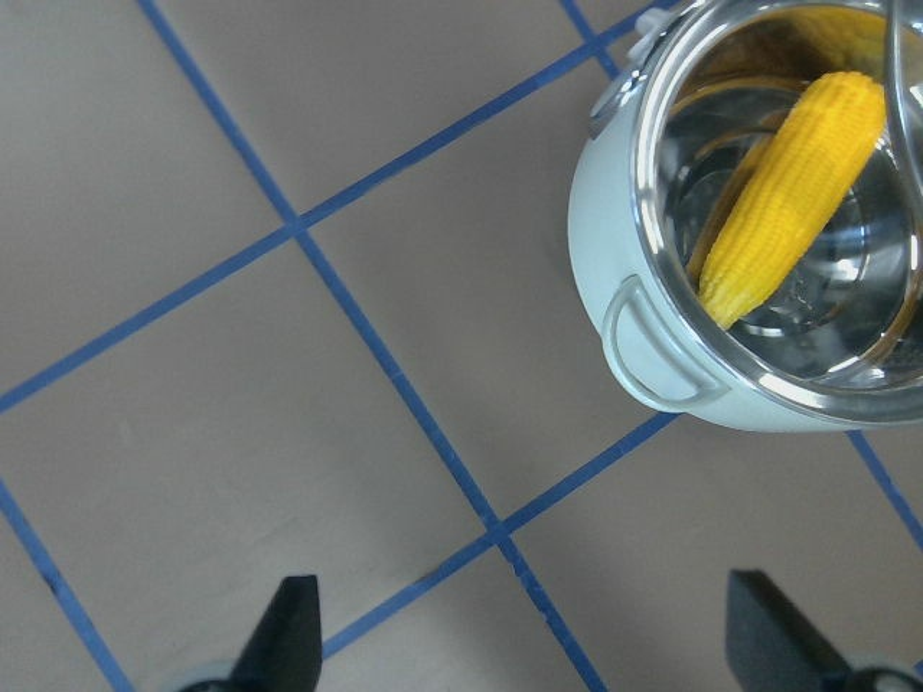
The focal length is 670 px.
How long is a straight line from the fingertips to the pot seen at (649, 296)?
Around 185 millimeters.

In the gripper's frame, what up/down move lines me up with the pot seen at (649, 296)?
Up: 66 millimeters.

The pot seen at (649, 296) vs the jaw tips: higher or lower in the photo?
Higher.

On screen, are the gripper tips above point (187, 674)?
Yes.

